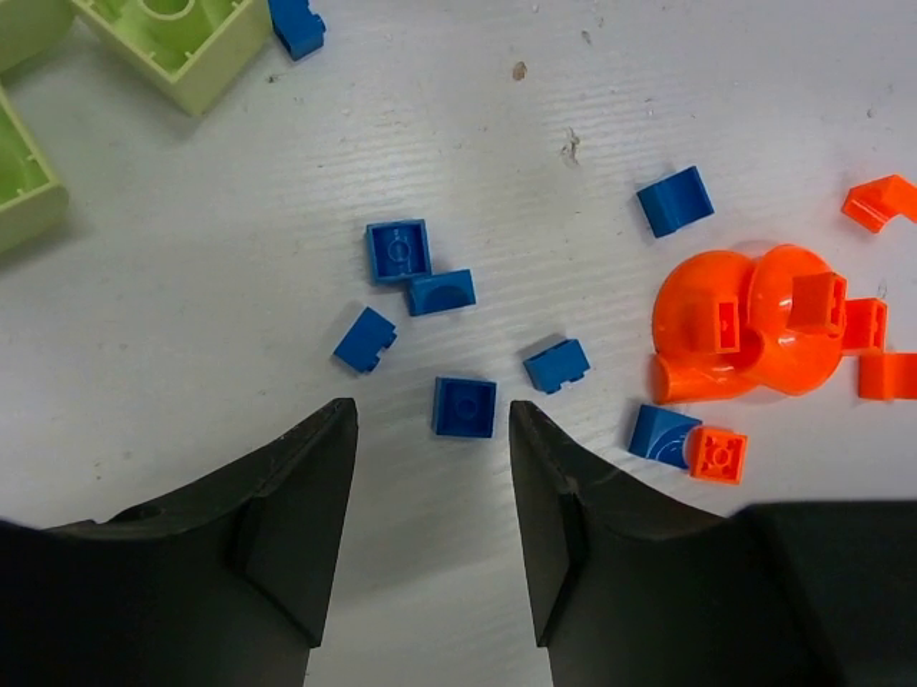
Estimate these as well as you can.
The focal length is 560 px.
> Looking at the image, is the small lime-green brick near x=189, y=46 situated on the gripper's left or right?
Left.
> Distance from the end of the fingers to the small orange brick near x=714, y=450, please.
9 cm.
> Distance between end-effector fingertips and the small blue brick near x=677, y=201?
10 cm.
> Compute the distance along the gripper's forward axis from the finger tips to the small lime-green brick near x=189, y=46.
6 cm.
